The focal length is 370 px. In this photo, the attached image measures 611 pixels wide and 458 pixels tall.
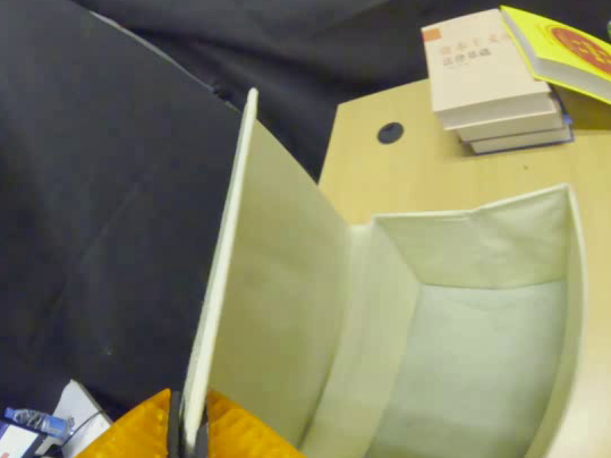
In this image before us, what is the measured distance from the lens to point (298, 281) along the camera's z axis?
0.248 m

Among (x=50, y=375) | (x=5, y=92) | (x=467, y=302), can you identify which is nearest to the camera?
(x=467, y=302)

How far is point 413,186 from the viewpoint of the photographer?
1.954 ft

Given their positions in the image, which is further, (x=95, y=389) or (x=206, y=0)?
(x=95, y=389)

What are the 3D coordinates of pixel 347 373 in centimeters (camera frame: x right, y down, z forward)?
(4.5, 14.4, 31.1)

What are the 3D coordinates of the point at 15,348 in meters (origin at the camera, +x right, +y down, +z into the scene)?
(-0.685, 0.341, 0.656)

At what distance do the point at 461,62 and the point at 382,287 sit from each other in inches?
16.55

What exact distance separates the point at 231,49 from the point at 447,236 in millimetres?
782

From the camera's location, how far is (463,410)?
0.334 meters

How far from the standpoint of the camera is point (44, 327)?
0.718m

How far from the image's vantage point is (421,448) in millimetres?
330

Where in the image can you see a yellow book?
(585, 61)

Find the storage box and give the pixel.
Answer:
[562, 316]

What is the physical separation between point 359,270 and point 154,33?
905 millimetres

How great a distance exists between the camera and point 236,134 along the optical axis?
97.5 centimetres

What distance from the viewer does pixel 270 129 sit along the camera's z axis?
1.088m

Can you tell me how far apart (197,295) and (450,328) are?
728 millimetres

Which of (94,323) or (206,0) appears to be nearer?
(206,0)

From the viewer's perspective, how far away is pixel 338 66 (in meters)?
0.817
